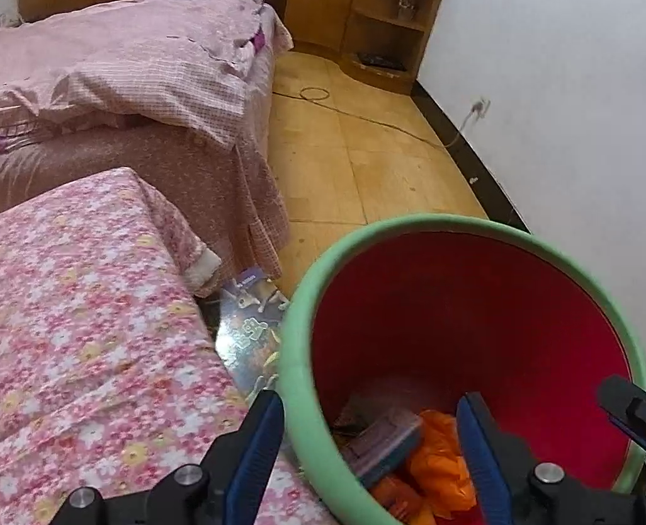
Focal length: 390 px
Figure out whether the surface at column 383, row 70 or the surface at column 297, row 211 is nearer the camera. That would be the surface at column 297, row 211.
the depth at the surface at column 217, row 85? I'd say 23.3 inches.
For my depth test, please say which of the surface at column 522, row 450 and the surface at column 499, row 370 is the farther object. the surface at column 499, row 370
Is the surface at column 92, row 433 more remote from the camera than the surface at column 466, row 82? No.
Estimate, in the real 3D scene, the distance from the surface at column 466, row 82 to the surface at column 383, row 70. Around 30.9 inches, point to point.
